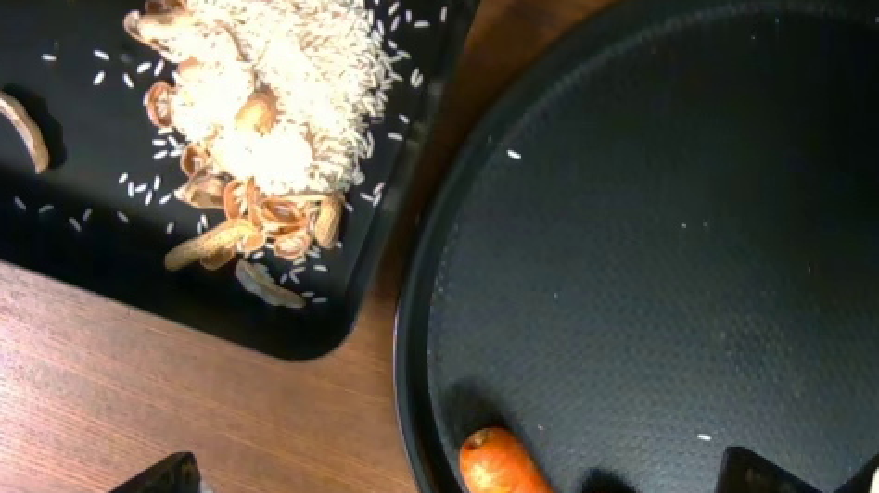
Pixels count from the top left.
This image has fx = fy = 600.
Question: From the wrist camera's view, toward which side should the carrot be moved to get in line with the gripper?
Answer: left

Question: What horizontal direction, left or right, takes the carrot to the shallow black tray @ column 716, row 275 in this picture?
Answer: right

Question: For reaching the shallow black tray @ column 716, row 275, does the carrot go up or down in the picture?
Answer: up

